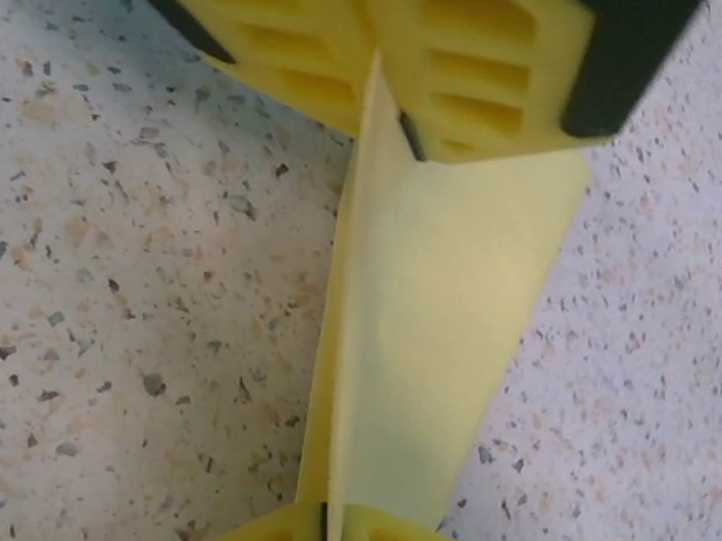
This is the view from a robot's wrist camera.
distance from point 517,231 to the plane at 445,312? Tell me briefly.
As the crow flies, point 517,231 to the plane at 445,312 is 3.3 centimetres.

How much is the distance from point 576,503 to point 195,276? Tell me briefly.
Straight-line distance, point 576,503 to point 195,276: 10.0 centimetres.

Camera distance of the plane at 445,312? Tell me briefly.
Along the camera's viewing axis, the plane at 445,312 is 13.3 centimetres out.

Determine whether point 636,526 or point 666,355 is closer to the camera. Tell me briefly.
For point 636,526 versus point 666,355, closer to the camera is point 636,526.

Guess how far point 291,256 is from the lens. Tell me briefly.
Point 291,256 sits 12.3 centimetres from the camera.

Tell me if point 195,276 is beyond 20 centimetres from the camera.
No

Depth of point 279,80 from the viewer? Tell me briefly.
In this image, the depth of point 279,80 is roughly 8.5 centimetres.

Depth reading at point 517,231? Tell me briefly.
Point 517,231 has a depth from the camera of 15.4 centimetres.

